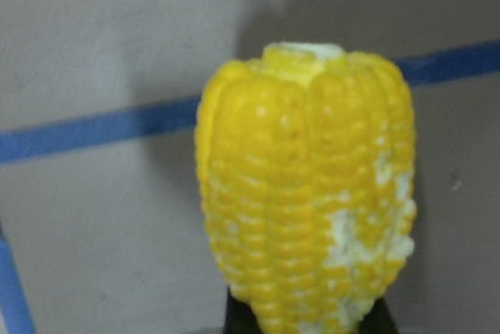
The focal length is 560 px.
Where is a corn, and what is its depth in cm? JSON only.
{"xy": [305, 133], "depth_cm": 11.7}
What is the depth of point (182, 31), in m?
0.17
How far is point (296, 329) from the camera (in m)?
0.13
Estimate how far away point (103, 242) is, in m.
0.18
